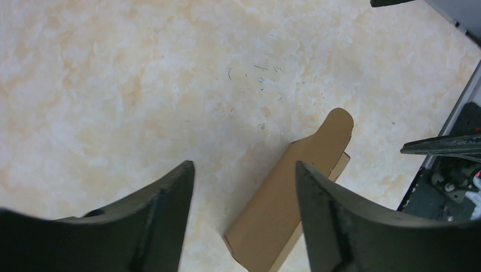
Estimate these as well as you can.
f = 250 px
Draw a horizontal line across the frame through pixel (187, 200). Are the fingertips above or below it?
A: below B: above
B
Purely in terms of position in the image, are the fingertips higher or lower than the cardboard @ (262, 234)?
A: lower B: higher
B
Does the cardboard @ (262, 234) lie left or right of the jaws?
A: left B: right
B
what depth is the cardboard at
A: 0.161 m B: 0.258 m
B
